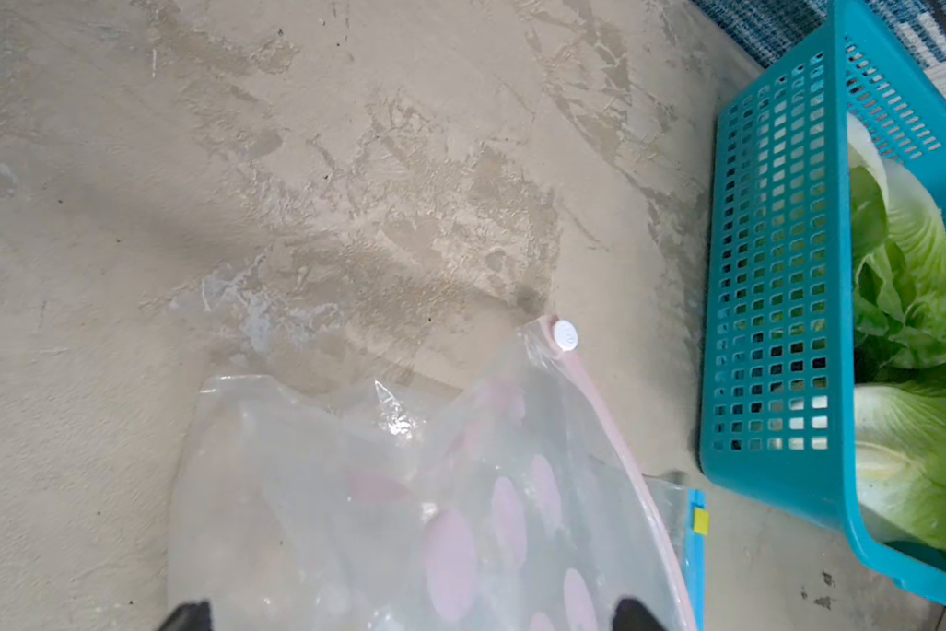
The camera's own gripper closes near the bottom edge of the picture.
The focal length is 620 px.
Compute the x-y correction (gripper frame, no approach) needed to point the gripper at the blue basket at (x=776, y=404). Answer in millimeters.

216 millimeters to the right, then 141 millimeters down

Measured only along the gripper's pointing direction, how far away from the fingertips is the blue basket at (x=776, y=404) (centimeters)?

23.2 centimeters

